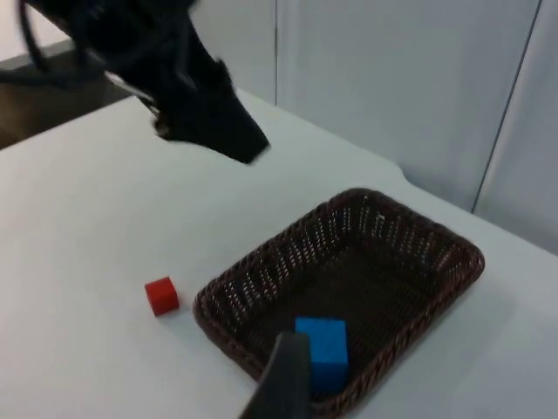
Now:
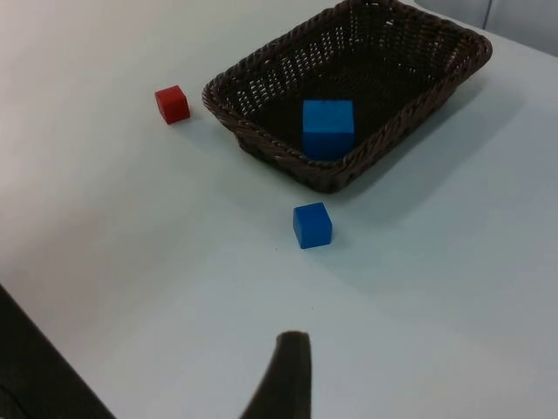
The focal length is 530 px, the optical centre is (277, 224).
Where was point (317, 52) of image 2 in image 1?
[310, 245]
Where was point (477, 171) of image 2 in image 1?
[472, 394]
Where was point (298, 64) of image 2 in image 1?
[291, 259]
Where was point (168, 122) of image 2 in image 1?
[156, 314]
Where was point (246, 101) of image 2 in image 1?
[237, 303]
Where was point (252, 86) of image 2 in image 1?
[244, 288]
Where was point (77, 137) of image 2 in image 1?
[60, 330]
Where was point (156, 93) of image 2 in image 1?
[146, 286]
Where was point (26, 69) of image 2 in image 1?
[15, 240]
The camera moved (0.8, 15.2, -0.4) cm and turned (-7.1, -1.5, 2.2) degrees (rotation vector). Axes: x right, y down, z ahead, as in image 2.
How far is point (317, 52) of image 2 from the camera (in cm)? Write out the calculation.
Same point in image 1: (310, 245)
Lens distortion: small
Without the rotation = (310, 245) rotated by (7.1, 1.5, -2.2) degrees = (324, 178)
Disparity in y = 178 - 52 = 126 px
Pixels from centre = 178 - 224 = -46 px
Depth = (focal length * move down - pixels from centre * move ahead) / disparity = (530 * 15.2 - (-46) * (-0.4)) / 126 = (8056 - 18.4) / 126 = 8037.6 / 126 = 63.8 cm
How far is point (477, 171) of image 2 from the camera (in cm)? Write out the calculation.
Same point in image 1: (472, 394)
Lens distortion: small
Without the rotation = (472, 394) rotated by (7.1, 1.5, -2.2) degrees = (487, 318)
Disparity in y = 318 - 171 = 147 px
Pixels from centre = 318 - 224 = 94 px
Depth = (focal length * move down - pixels from centre * move ahead) / disparity = (530 * 15.2 - 94 * (-0.4)) / 147 = (8056 - (-37.6)) / 147 = 8093.6 / 147 = 55.1 cm
